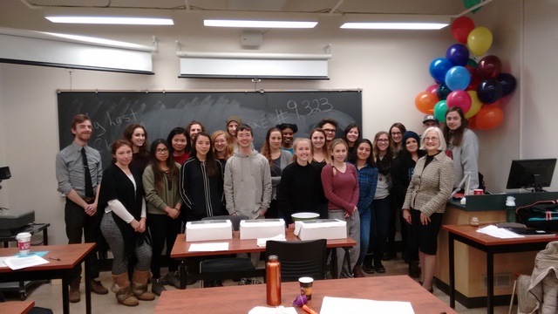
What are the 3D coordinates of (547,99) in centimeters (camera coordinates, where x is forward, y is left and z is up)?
(413, -276, 59)

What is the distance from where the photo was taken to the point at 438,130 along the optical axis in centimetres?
362

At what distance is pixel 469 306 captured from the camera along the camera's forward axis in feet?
11.6

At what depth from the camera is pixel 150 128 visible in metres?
4.89

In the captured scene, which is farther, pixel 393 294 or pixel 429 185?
pixel 429 185

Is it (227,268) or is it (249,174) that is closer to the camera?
(227,268)

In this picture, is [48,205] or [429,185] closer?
[429,185]

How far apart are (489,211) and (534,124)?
1.42 metres

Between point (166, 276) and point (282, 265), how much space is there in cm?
227

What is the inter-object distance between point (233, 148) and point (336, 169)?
1.18 m

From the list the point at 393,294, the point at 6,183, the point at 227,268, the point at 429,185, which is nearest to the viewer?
the point at 393,294

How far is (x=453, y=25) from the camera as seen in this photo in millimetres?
4691

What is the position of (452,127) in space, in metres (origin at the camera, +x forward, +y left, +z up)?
(3.99, -1.73, 0.29)

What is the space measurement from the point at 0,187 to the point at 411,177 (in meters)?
4.02

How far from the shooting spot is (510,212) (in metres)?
3.40

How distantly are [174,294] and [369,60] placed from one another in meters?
4.27

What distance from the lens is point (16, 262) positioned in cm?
254

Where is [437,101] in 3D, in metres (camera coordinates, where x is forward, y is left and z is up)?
(4.85, -1.91, 0.67)

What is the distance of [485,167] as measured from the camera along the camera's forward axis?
5059 mm

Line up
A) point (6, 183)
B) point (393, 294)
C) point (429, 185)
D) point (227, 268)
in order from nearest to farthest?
point (393, 294), point (227, 268), point (429, 185), point (6, 183)

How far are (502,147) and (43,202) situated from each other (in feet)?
18.0

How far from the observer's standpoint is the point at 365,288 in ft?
6.54

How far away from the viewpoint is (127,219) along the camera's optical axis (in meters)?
3.52
